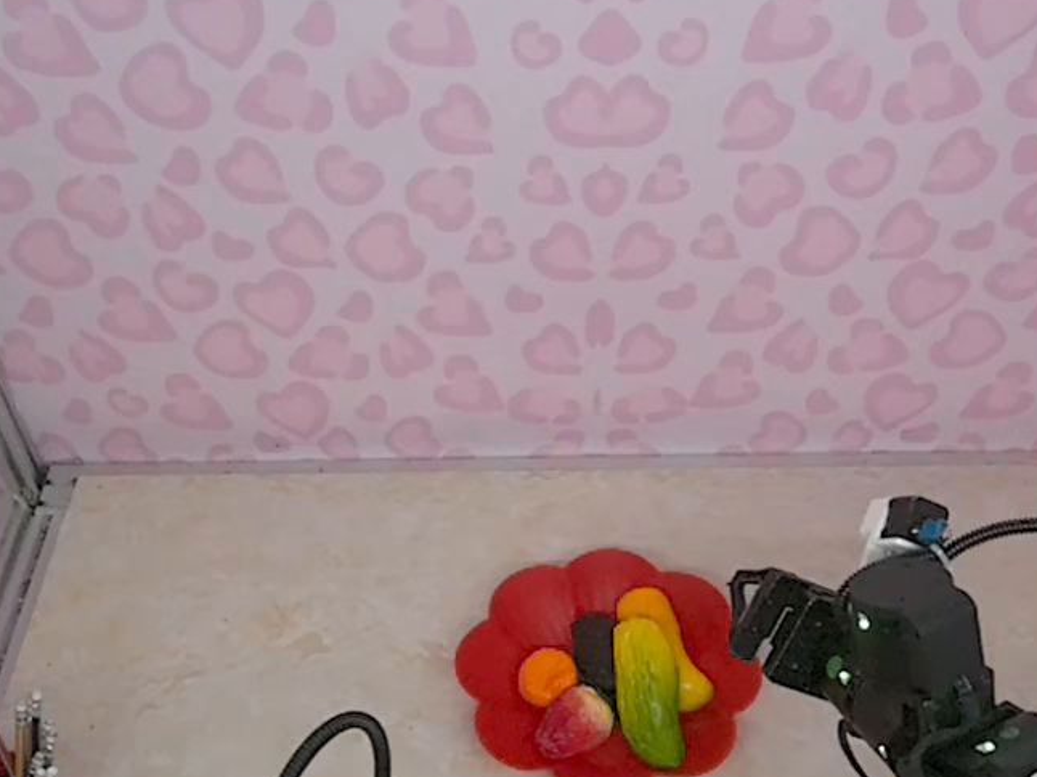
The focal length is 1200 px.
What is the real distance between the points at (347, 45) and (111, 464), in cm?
53.4
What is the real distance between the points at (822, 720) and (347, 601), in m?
0.446
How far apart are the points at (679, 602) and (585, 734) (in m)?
0.170
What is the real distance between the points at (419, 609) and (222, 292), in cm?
34.5
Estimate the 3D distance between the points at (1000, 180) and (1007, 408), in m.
0.268
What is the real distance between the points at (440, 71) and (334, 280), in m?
0.223
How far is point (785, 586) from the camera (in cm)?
78.5
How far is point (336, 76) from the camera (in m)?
0.960
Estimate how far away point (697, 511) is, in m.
1.195
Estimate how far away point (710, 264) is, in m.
1.095
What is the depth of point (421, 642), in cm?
109.7
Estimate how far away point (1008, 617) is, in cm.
111.5
